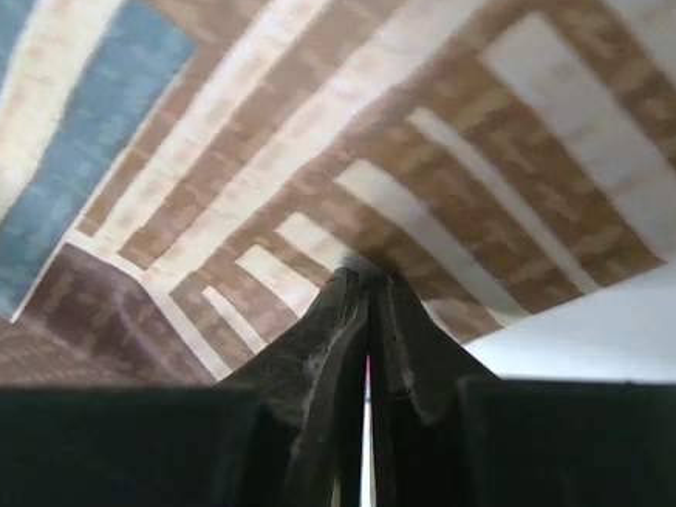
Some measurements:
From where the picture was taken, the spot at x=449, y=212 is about 0.136 metres away.
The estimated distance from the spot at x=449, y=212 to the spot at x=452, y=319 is 0.036 metres.
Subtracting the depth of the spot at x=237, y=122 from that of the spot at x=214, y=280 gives 0.042 metres.
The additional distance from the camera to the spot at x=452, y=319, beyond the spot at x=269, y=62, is 0.038 metres.
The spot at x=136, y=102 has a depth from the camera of 0.139 metres.
